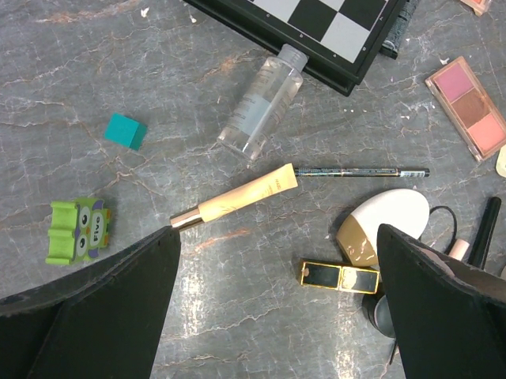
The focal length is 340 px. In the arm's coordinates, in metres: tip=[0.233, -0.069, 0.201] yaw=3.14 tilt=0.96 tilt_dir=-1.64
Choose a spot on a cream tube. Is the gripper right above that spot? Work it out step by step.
Cream tube: pixel (279, 181)
Going straight down, the gripper lands at: (260, 224)
Offset right in the image ≈ 0.019 m
Offset up in the image ≈ 0.041 m
Image right, in the arm's axes = (cos(yaw), sin(yaw)) = (cos(3.14), sin(3.14)) = (-1.000, 0.002)
Image up, in the arm's axes = (-sin(yaw), cos(yaw)) = (-0.002, -1.000)
Move = offset right × image right + offset up × image up = 0.019 × (-1.000, 0.002) + 0.041 × (-0.002, -1.000) = (-0.019, -0.041) m
New position = tip + move = (0.233, -0.069) + (-0.019, -0.041) = (0.214, -0.110) m
Distance to move = √((-0.019)² + (-0.041)²) = 0.045 m
Lined up (within 0.02 m)? 0.045 ≥ 0.02, so no
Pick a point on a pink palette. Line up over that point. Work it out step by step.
Pink palette: pixel (454, 84)
Going straight down, the gripper lands at: (260, 224)
Offset right in the image ≈ 0.204 m
Offset up in the image ≈ 0.143 m
Image right, in the arm's axes = (cos(yaw), sin(yaw)) = (cos(3.14), sin(3.14)) = (-1.000, 0.002)
Image up, in the arm's axes = (-sin(yaw), cos(yaw)) = (-0.002, -1.000)
Move = offset right × image right + offset up × image up = 0.204 × (-1.000, 0.002) + 0.143 × (-0.002, -1.000) = (-0.204, -0.143) m
New position = tip + move = (0.233, -0.069) + (-0.204, -0.143) = (0.029, -0.212) m
Distance to move = √((-0.204)² + (-0.143)²) = 0.249 m
Already lined up (within 0.02 m)? 0.249 ≥ 0.02, so no
